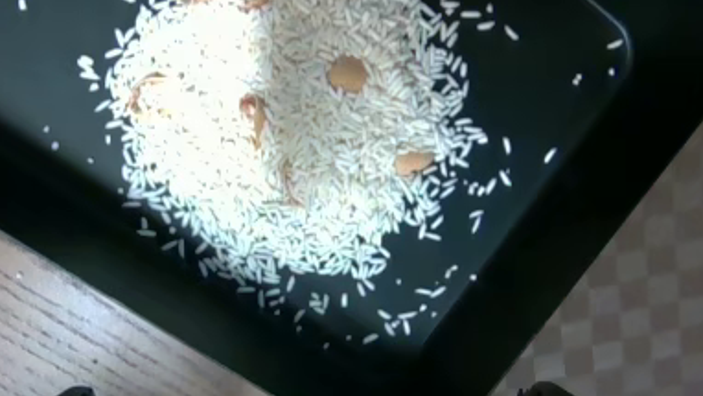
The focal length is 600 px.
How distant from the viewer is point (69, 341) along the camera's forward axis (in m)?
0.224

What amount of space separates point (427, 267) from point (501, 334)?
0.037m

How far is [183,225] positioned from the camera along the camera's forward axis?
218 millimetres

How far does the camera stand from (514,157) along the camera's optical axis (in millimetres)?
232

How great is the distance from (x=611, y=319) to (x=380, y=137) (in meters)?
0.124

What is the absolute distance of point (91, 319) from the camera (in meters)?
0.223

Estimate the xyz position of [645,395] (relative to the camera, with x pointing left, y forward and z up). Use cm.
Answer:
(-12.3, 25.9, -8.3)

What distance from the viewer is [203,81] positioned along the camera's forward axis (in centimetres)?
20.7

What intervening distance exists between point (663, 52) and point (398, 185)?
10.4 centimetres

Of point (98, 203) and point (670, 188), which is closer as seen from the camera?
point (98, 203)

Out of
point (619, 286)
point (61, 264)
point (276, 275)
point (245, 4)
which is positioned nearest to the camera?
point (61, 264)

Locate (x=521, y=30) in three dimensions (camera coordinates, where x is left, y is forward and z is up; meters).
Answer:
(-0.061, 0.223, 0.061)

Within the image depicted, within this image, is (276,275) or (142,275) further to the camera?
(276,275)

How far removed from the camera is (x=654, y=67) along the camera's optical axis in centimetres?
22.5

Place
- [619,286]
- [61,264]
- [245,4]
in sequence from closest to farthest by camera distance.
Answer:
[61,264] → [245,4] → [619,286]

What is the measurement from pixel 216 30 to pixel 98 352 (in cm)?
13.1

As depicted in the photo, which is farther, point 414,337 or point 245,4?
point 414,337

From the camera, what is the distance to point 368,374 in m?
0.239

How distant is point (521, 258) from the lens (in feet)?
0.759

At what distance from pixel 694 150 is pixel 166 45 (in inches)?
8.03

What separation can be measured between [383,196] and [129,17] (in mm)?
110

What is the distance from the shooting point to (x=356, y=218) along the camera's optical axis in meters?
0.225

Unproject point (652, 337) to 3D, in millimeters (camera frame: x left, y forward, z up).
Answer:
(-124, 255, -58)
